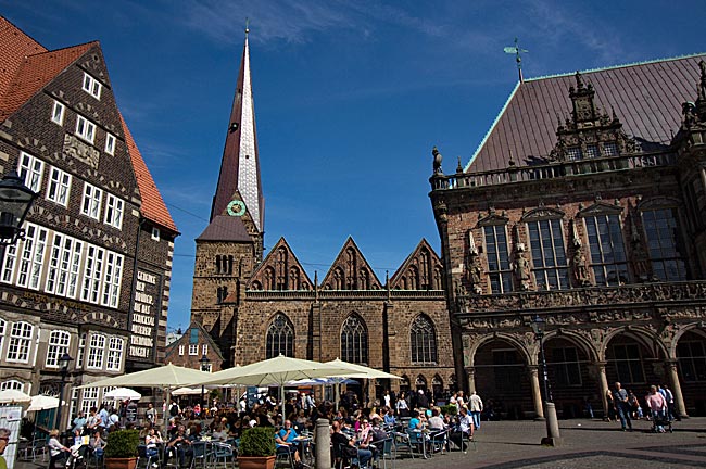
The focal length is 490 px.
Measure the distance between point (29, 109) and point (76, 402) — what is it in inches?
480

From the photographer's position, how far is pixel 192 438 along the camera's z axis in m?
11.9

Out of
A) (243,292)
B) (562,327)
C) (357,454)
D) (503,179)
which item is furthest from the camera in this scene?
(243,292)

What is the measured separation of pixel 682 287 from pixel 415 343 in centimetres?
2317

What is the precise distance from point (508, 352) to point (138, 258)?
18538 mm

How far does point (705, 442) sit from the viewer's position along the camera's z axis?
1170 cm

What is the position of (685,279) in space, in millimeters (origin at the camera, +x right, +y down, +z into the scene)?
(14393, 1949, 21281)

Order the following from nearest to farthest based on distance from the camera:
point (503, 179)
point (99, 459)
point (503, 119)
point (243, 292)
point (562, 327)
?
point (99, 459) → point (562, 327) → point (503, 179) → point (503, 119) → point (243, 292)

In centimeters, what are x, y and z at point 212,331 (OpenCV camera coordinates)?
(-1403, 970, 4909)

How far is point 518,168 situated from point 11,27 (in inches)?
1034

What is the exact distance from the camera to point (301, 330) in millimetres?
39938

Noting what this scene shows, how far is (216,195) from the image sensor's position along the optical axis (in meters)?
62.2

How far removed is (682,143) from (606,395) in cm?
1167

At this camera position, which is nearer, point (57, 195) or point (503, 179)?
point (57, 195)

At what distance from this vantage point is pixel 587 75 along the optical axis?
30.1 metres

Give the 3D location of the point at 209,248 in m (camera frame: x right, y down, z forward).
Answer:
(-15.48, 1.46, 52.94)

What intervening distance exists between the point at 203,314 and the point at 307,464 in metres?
41.0

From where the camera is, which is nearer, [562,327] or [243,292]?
[562,327]

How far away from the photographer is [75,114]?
22.0m

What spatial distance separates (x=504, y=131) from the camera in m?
27.9

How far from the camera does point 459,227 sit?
950 inches

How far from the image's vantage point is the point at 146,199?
88.8ft

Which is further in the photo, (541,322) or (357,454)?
(541,322)
